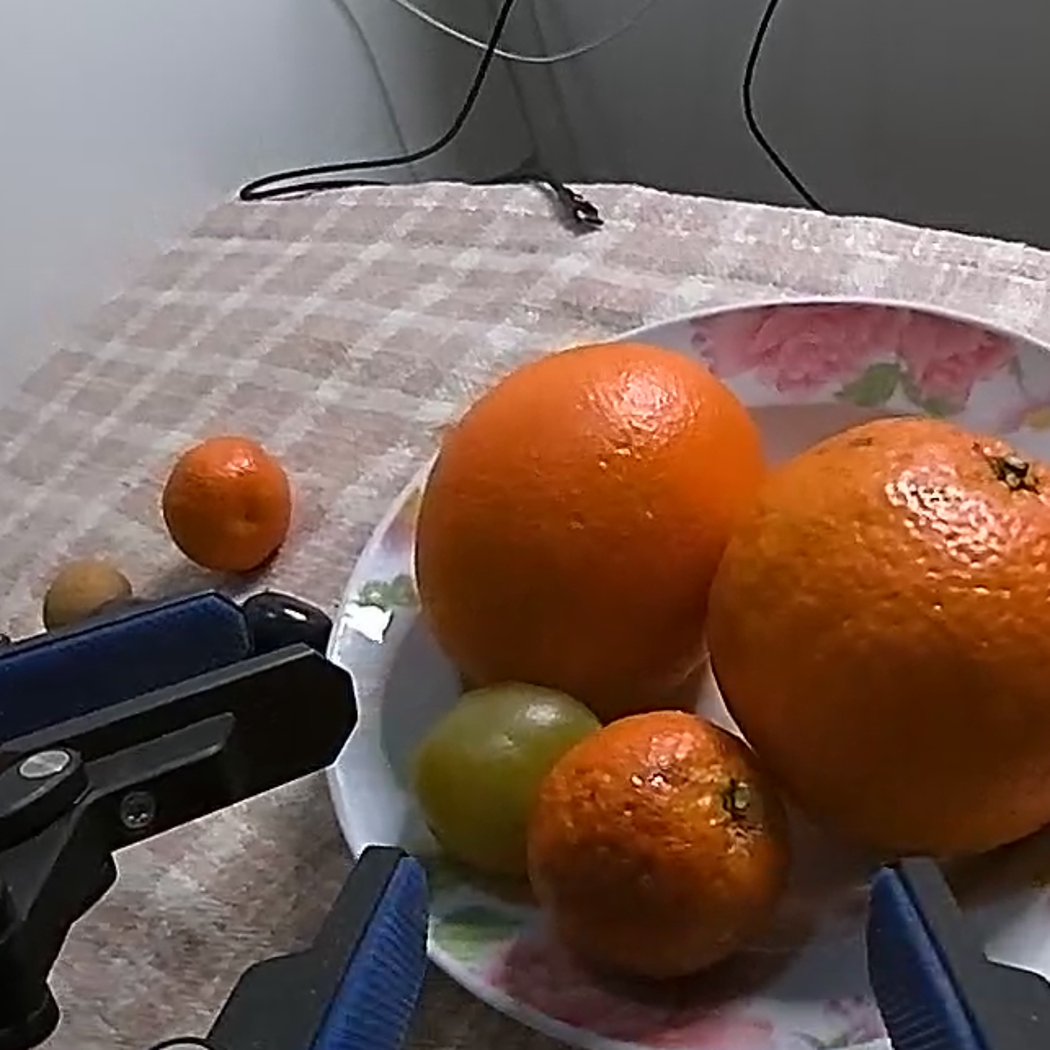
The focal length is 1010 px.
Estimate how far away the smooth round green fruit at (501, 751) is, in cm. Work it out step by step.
True span: about 3.2 cm
Endpoints: (449, 854), (535, 687)
Span in pixels = sqrt((535 - 449)^2 + (854 - 687)^2) = 188 px
Distance = focal length * true span / span in pixels = 1010 * 3.2 / 188 = 17.2 cm
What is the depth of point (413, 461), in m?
0.285
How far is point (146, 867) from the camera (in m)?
0.209
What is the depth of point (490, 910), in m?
0.162
